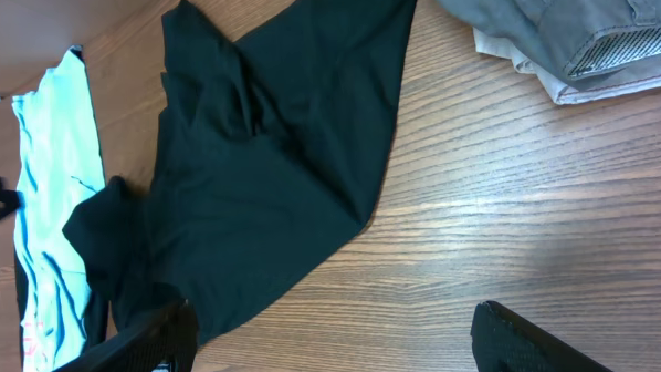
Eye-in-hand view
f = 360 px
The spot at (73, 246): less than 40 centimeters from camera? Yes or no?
no
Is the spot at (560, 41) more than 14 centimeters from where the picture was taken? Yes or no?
yes
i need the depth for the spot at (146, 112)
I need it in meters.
approx. 0.55 meters
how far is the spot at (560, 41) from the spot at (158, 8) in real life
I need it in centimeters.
approx. 56 centimeters
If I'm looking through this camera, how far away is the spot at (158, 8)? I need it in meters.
approx. 0.55 meters
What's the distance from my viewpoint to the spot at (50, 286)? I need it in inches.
approx. 24 inches
